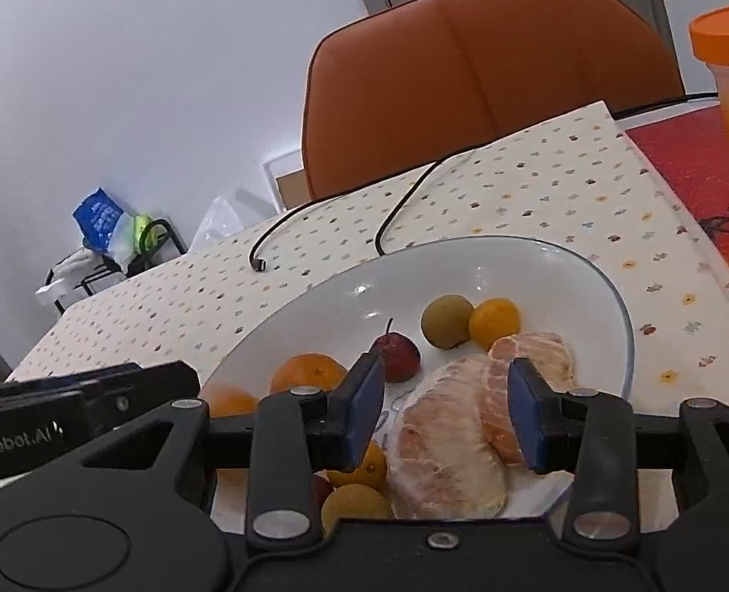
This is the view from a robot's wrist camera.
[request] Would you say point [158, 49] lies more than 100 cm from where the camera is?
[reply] yes
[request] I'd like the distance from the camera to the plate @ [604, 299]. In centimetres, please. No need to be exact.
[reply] 21
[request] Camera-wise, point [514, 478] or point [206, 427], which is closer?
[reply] point [206, 427]
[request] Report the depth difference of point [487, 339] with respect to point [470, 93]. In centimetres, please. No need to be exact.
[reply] -40
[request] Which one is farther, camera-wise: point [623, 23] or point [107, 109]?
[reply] point [107, 109]
